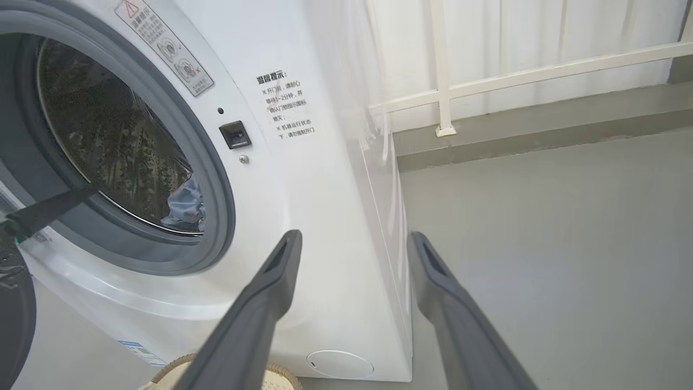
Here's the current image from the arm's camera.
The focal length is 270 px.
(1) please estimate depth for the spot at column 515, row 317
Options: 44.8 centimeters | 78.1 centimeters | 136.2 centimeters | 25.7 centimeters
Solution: 44.8 centimeters
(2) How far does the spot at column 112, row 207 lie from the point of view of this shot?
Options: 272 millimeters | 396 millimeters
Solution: 396 millimeters
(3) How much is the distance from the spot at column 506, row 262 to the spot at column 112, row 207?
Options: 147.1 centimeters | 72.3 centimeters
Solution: 72.3 centimeters
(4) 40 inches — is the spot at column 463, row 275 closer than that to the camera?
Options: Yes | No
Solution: Yes
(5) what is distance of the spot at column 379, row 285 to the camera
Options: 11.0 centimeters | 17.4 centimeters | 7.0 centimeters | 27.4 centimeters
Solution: 27.4 centimeters
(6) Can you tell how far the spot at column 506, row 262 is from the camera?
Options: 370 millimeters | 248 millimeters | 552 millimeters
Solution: 552 millimeters
